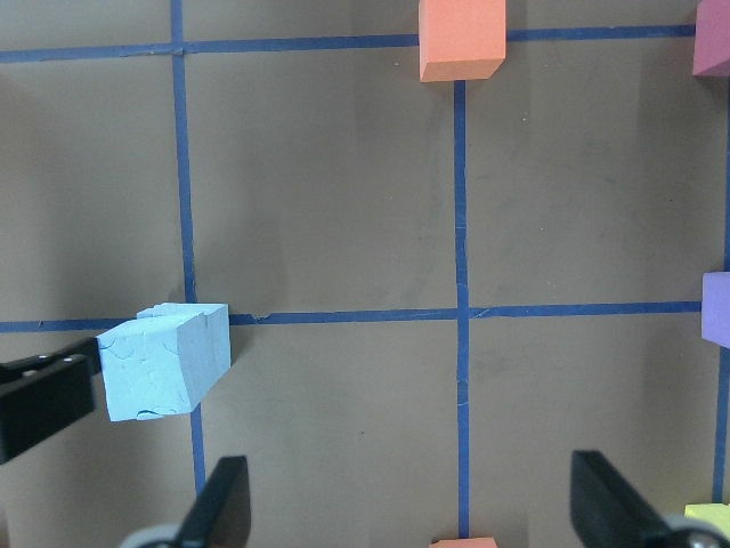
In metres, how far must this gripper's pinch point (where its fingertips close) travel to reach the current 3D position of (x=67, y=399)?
0.203

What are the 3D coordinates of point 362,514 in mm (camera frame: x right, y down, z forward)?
(-5, 225, 496)

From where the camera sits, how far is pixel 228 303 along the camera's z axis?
1.566 ft

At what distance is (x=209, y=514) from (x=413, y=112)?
398mm

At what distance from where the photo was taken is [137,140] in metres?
0.463

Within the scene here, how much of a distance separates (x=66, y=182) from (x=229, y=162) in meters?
0.147

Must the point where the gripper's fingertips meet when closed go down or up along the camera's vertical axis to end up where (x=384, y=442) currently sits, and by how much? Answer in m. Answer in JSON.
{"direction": "down", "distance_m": 0.097}

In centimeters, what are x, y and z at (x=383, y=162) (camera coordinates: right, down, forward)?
(1.4, -9.7, 46.2)

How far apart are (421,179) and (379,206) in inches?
1.70

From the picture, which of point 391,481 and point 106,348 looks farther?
point 391,481

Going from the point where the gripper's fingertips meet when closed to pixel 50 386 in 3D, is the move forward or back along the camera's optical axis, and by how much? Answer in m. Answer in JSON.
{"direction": "forward", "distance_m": 0.102}

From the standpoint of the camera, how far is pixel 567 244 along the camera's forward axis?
467 millimetres

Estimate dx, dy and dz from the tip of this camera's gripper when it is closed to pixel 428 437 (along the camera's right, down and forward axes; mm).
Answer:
(44, 93, 327)

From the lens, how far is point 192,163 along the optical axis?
0.465 m

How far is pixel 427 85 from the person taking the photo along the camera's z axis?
454 millimetres

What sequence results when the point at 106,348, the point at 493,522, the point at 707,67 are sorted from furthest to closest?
the point at 493,522 > the point at 707,67 > the point at 106,348

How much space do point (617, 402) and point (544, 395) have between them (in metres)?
0.067

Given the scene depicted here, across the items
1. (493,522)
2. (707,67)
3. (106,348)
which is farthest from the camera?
(493,522)

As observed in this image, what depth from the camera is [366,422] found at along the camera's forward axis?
48.7cm

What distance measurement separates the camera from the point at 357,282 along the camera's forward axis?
1.553ft

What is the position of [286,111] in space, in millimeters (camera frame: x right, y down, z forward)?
(-70, -141, 459)

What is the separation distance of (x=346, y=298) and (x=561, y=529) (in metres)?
0.296

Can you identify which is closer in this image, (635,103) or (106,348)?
(106,348)

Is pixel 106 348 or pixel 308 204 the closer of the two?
pixel 106 348

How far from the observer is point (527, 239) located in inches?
18.38

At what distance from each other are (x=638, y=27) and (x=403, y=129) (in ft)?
0.705

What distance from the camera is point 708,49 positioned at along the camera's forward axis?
432 millimetres
